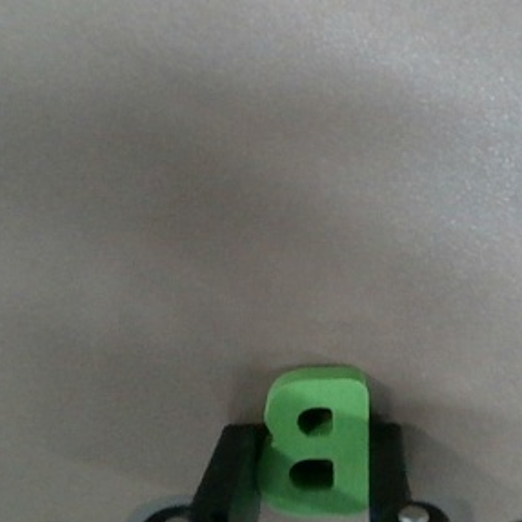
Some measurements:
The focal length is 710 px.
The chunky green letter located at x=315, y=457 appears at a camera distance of 14.6 centimeters.
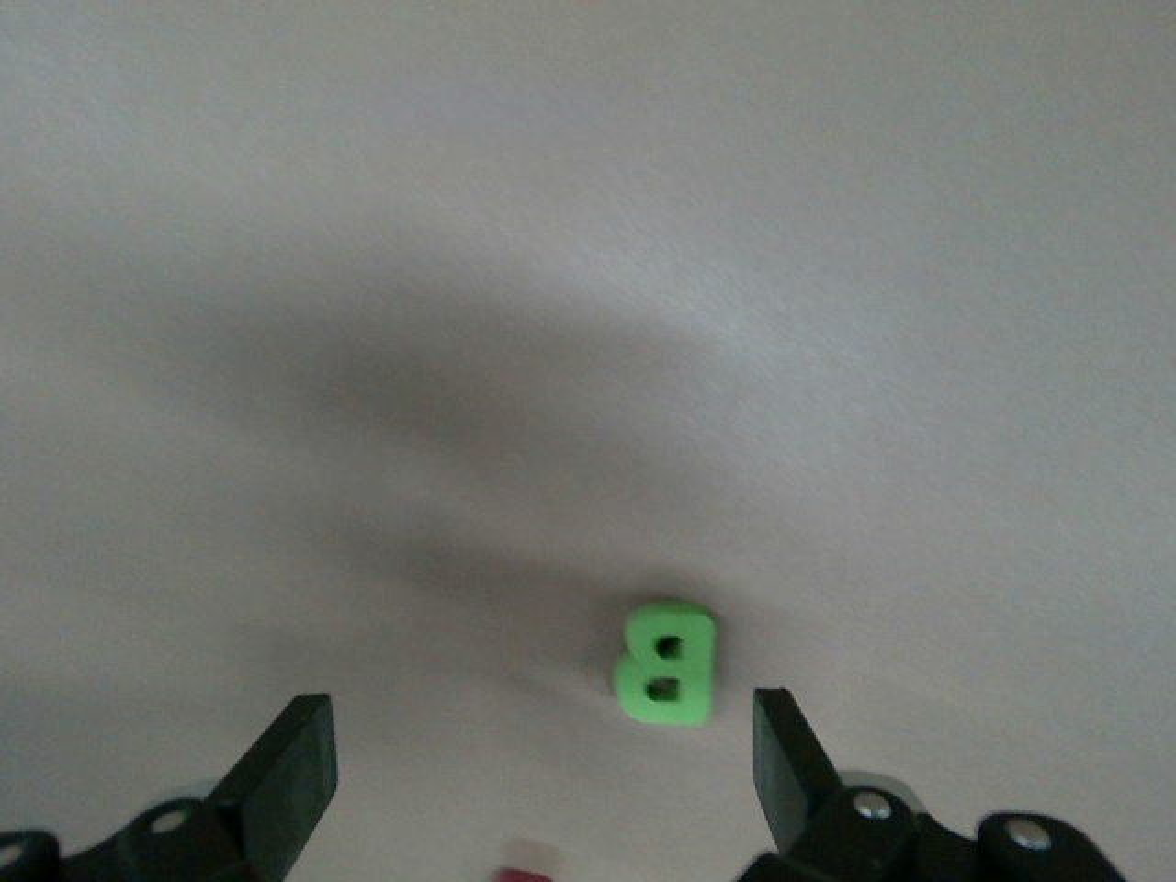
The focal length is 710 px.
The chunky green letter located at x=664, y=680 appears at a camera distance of 19.0 centimeters.
